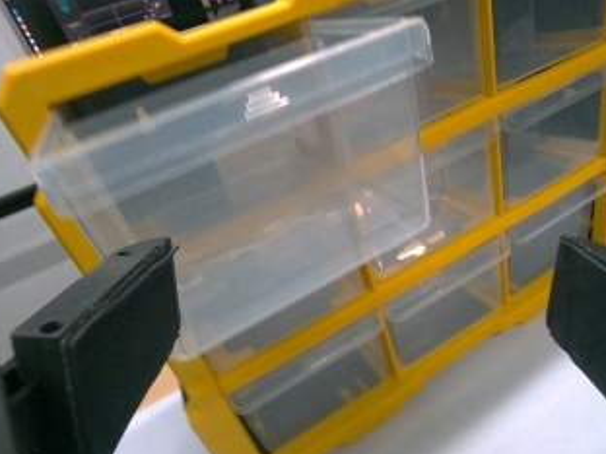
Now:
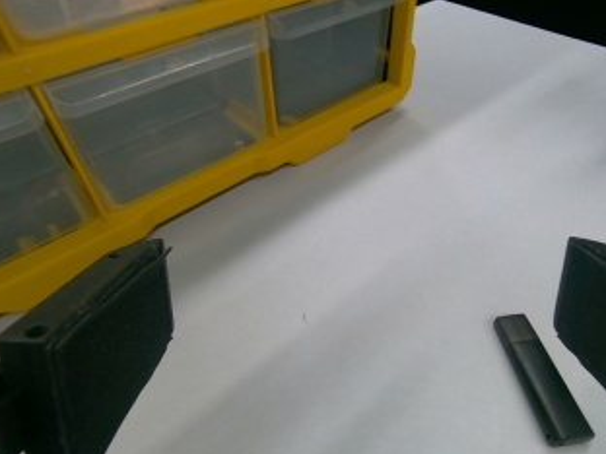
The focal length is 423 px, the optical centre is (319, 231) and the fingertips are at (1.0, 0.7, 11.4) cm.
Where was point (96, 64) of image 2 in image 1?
[410, 287]
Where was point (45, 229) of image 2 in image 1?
[361, 387]
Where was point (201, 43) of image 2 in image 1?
[468, 260]
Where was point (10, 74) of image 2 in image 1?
[371, 303]
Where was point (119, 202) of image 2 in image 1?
[405, 364]
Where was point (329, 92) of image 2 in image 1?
[545, 262]
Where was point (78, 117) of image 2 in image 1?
[402, 321]
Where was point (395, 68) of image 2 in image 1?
[599, 233]
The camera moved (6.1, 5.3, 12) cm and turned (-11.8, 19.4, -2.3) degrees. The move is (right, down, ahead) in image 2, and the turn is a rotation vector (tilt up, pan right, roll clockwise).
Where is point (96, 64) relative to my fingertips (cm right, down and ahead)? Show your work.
In image 1: (410, 287)
Lens distortion: small
With the camera's turn undone = (410, 287) rotated by (11.8, -19.4, 2.3) degrees = (264, 199)
Parallax in x = 264 - 96 = 168 px
Pixels from centre = 264 - 319 = -55 px
Depth = (focal length * move right - pixels from centre * move ahead) / parallax = (423 * 6.1 - (-55) * 12) / 168 = (2580.3 - (-660)) / 168 = 3240.3 / 168 = 19.3 cm
Right of the camera = (x - centre x) * depth / focal length = (96 - 319) * 19.3 / 423 = -10.2 cm
Down from the camera = (y - centre y) * depth / focal length = (64 - 231) * 19.3 / 423 = -7.6 cm
Offset = (right, down, depth) - fingertips = (-10.2, -7.6, 19.3) - (1.0, 0.7, 11.4) = (-11.2, -8.3, 7.9) cm
Between the fingers? no
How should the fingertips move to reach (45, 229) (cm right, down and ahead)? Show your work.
In image 1: (361, 387)
Lens distortion: small
With the camera's turn undone = (361, 387) rotated by (11.8, -19.4, 2.3) degrees = (212, 294)
Parallax in x = 212 - 45 = 167 px
Pixels from centre = 212 - 319 = -107 px
Depth = (focal length * move right - pixels from centre * move ahead) / parallax = (423 * 6.1 - (-107) * 12) / 167 = (2580.3 - (-1284)) / 167 = 3864.3 / 167 = 23.1 cm
Right of the camera = (x - centre x) * depth / focal length = (45 - 319) * 23.1 / 423 = -15.0 cm
Down from the camera = (y - centre y) * depth / focal length = (229 - 231) * 23.1 / 423 = -0.1 cm
Offset = (right, down, depth) - fingertips = (-15.0, -0.1, 23.1) - (1.0, 0.7, 11.4) = (-16.0, -0.8, 11.7) cm
Between the fingers? no
